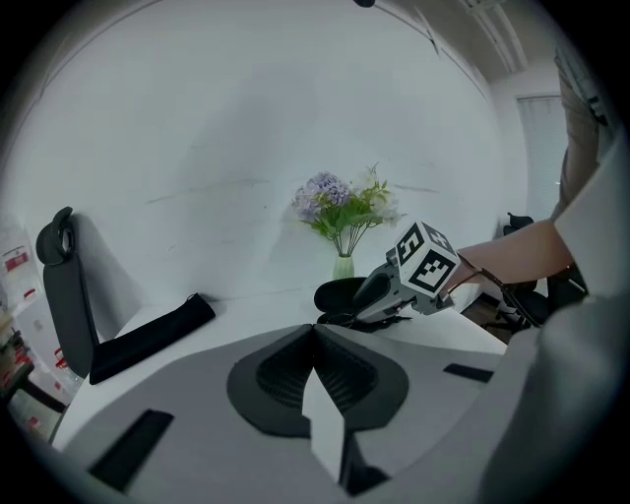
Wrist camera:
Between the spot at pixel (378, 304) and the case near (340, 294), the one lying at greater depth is the case near (340, 294).
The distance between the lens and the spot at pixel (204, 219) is 12.3 inches.
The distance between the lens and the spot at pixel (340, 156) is 14.1 inches.
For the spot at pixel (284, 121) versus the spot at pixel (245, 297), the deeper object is the spot at pixel (245, 297).
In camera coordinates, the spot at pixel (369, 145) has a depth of 14.4 inches.
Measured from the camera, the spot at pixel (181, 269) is 12.8 inches away.
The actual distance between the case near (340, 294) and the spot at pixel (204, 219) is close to 14.7 inches.
